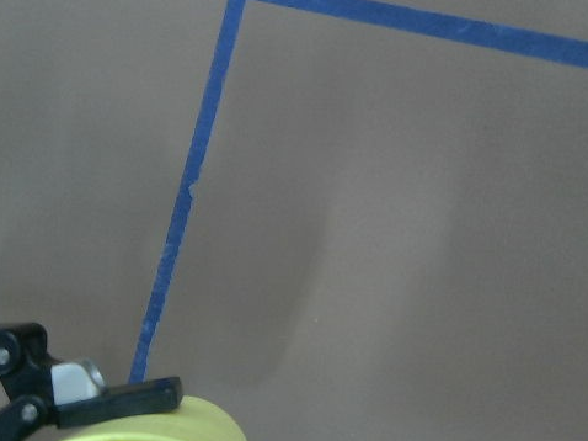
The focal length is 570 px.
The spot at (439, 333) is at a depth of 10.1 inches.
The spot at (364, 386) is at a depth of 10.7 inches.
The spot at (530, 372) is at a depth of 9.7 inches.
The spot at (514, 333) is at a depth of 9.7 inches.
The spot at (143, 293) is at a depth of 12.2 inches.
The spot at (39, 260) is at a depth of 13.1 inches.
